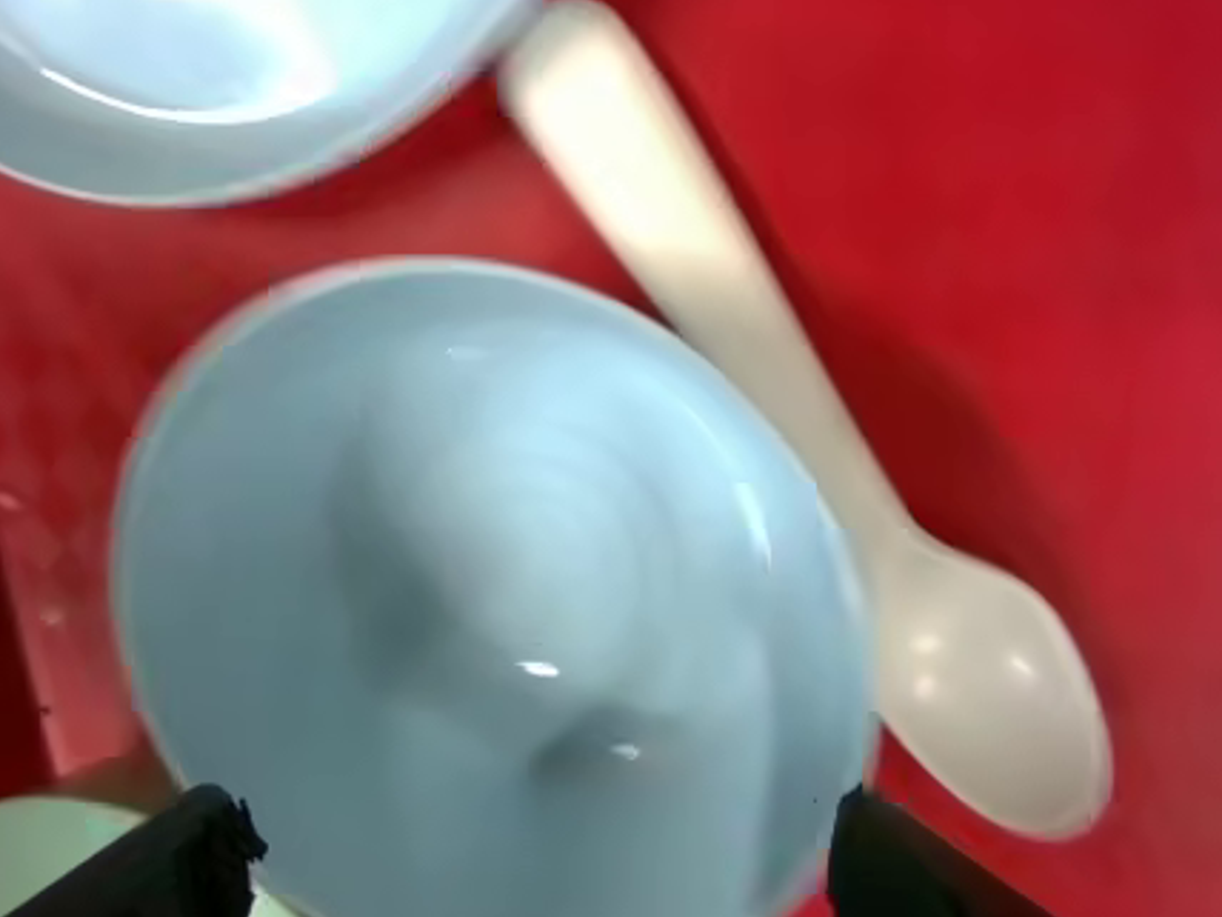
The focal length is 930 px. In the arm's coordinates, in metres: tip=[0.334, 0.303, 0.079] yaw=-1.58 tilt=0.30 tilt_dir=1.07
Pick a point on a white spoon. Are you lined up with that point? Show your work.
White spoon: at (989, 707)
Where the gripper would land: (642, 583)
Gap right in the image ≈ 0.058 m
Gap up in the image ≈ -0.017 m
Image right, in the arm's axes = (cos(yaw), sin(yaw)) = (cos(-1.58), sin(-1.58)) = (-0.009, -1.000)
Image up, in the arm's axes = (-sin(yaw), cos(yaw)) = (1.000, -0.009)
Move = gap right × image right + gap up × image up = 0.058 × (-0.009, -1.000) + (-0.017) × (1.000, -0.009) = (-0.018, -0.058) m
New position = tip + move = (0.334, 0.303) + (-0.018, -0.058) = (0.316, 0.245) m
Distance to move = √((-0.018)² + (-0.058)²) = 0.061 m
Lined up (within 0.02 m)? 0.061 ≥ 0.02, so no
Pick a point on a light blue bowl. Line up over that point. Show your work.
Light blue bowl: at (489, 589)
Where the gripper would land: (642, 583)
Gap right in the image ≈ -0.029 m
Gap up in the image ≈ -0.005 m
Image right, in the arm's axes = (cos(yaw), sin(yaw)) = (cos(-1.58), sin(-1.58)) = (-0.009, -1.000)
Image up, in the arm's axes = (-sin(yaw), cos(yaw)) = (1.000, -0.009)
Move = gap right × image right + gap up × image up = -0.029 × (-0.009, -1.000) + (-0.005) × (1.000, -0.009) = (-0.005, 0.029) m
New position = tip + move = (0.334, 0.303) + (-0.005, 0.029) = (0.329, 0.332) m
Distance to move = √((-0.005)² + 0.029²) = 0.029 m
Lined up already (within 0.02 m)? 0.029 ≥ 0.02, so no
